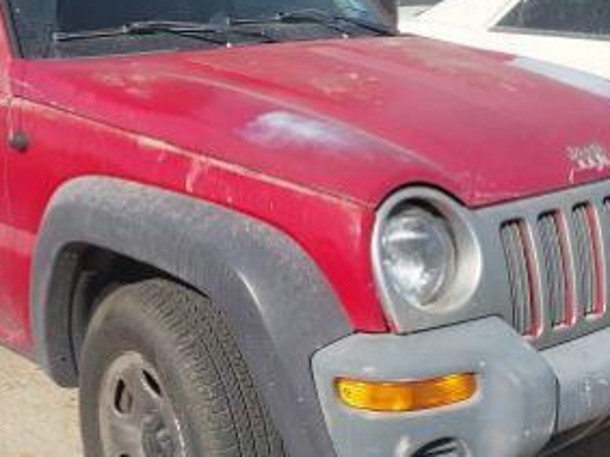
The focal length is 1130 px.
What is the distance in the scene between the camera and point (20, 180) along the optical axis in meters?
3.14

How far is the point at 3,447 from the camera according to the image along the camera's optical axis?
378 cm

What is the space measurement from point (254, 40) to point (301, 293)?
4.54ft

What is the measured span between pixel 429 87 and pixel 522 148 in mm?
450

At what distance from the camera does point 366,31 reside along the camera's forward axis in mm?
3983

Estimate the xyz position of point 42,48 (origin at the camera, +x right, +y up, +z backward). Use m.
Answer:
(-0.77, 0.52, -3.24)

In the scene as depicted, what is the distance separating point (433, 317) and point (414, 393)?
18 centimetres

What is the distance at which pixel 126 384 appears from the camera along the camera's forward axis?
116 inches

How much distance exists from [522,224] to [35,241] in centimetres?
134

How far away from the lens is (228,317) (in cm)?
253

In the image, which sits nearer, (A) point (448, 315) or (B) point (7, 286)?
(A) point (448, 315)

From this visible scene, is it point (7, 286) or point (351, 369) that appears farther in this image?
point (7, 286)

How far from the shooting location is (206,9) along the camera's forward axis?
3.68 metres

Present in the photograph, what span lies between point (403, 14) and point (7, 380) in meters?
3.99

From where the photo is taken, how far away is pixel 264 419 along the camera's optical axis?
2.62 meters

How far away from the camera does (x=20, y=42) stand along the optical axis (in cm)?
322

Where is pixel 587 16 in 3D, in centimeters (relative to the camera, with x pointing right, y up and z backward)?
(137, 103, -557)

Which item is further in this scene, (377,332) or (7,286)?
(7,286)

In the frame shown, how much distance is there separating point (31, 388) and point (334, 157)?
7.17ft

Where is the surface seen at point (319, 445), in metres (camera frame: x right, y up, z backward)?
(0.03, -0.47, -2.45)

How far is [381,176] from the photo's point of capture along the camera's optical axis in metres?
2.45
